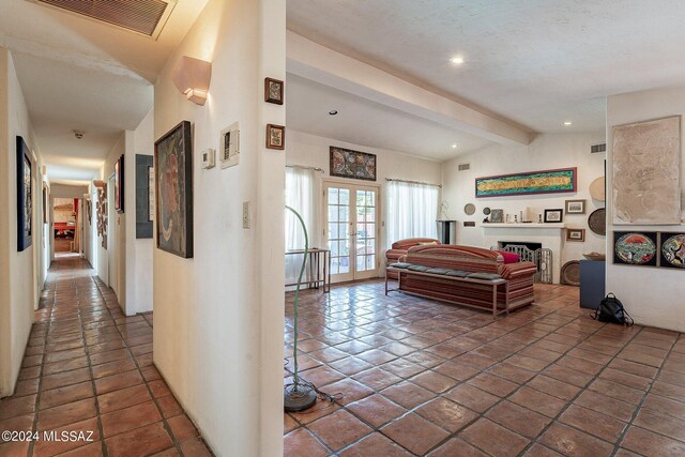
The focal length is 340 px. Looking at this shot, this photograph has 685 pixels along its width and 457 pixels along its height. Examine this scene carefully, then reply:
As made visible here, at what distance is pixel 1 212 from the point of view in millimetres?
2363

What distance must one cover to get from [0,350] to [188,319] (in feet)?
4.76

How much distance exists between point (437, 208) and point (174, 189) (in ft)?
23.4

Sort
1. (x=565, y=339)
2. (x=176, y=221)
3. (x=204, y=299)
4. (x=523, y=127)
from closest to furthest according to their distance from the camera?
(x=204, y=299) < (x=176, y=221) < (x=565, y=339) < (x=523, y=127)

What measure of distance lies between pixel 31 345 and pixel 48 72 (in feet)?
8.40

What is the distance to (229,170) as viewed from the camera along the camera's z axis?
5.49ft

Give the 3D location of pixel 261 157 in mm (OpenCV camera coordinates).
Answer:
(-332, -290, 1398)

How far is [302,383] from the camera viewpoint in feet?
8.15

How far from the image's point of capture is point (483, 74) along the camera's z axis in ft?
12.6

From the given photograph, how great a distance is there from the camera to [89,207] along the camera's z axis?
31.0 ft

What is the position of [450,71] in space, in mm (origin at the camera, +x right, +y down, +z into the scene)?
(1196, -1749, 3785)

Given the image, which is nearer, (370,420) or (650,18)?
(370,420)

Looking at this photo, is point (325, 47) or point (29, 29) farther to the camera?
point (325, 47)

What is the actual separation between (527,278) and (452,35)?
3.40 meters

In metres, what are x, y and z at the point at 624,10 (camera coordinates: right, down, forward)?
(2.13, -1.65, 2.58)

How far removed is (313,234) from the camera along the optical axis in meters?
6.16

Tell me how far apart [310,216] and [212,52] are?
14.1 ft

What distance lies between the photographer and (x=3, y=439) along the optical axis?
1910mm

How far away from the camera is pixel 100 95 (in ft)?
10.2

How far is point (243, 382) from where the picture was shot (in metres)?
1.54

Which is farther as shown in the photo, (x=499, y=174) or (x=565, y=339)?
(x=499, y=174)

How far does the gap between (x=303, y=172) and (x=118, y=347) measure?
3.74 metres

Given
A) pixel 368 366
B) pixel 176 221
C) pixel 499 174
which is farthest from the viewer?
pixel 499 174
